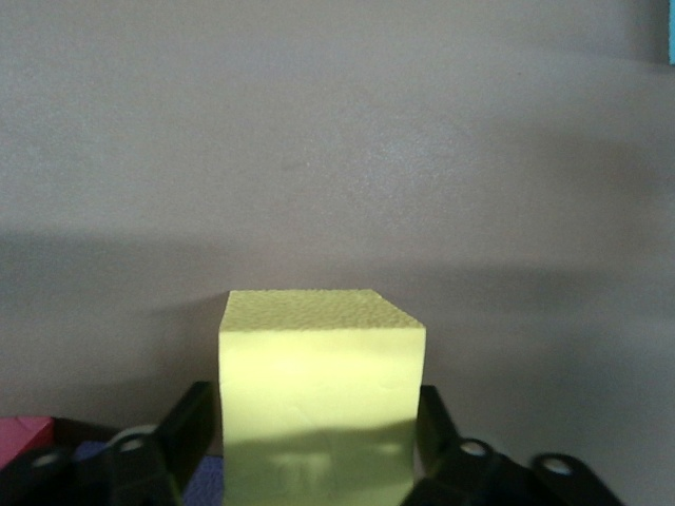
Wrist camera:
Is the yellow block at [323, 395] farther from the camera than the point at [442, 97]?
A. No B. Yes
A
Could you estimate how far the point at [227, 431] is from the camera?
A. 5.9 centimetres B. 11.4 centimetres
B
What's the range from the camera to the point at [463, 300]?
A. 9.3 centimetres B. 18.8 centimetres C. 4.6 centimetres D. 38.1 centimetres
B
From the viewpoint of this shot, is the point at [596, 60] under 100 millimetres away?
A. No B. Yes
A
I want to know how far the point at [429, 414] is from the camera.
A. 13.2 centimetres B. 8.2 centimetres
A
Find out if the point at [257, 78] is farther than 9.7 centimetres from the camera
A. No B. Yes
B
